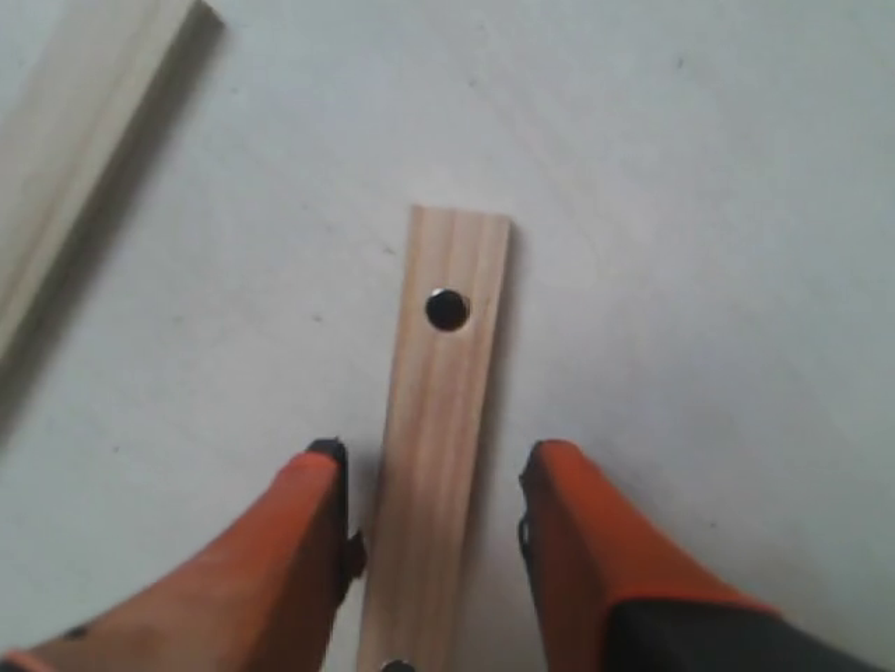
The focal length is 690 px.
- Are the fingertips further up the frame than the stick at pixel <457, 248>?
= no
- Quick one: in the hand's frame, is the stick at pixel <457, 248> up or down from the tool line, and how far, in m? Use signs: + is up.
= 0.041
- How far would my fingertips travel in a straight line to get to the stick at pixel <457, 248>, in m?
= 0.042
